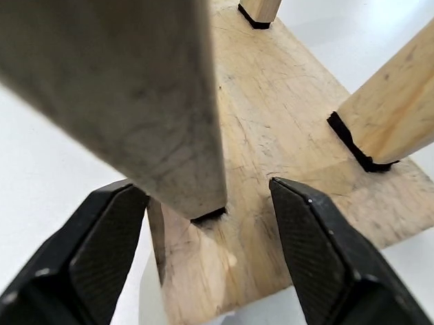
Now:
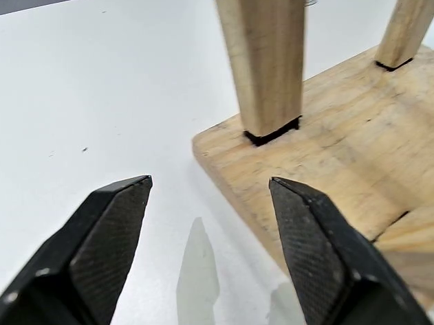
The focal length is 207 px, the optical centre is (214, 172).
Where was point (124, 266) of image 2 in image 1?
on the gripper
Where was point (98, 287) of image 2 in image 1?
on the gripper
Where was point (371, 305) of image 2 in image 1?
on the gripper
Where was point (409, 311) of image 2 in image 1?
on the gripper
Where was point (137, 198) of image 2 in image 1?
on the gripper
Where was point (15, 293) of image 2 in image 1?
on the gripper
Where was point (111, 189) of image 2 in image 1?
on the gripper
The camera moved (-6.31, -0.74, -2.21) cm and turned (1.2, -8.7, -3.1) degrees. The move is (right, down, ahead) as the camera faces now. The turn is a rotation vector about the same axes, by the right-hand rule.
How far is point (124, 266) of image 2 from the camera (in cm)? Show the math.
In image 1: it moves with the camera, so can't triangulate
Estimated depth ~ 7.6 cm
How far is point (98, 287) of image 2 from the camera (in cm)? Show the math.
In image 1: it moves with the camera, so can't triangulate
Estimated depth ~ 6.7 cm
